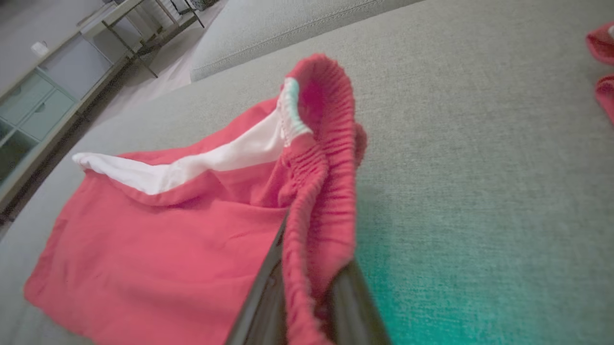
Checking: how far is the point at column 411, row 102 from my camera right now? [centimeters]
It's 15.1 centimeters away.
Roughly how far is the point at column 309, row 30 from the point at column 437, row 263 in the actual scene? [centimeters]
Best guess: 44.9 centimeters.
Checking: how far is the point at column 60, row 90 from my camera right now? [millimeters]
I'd say 1658 millimeters.
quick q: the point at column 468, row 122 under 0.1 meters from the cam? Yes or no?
No.
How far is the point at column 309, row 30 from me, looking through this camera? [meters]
Roughly 0.414 meters.
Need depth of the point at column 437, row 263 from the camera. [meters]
About 0.101 meters from the camera.
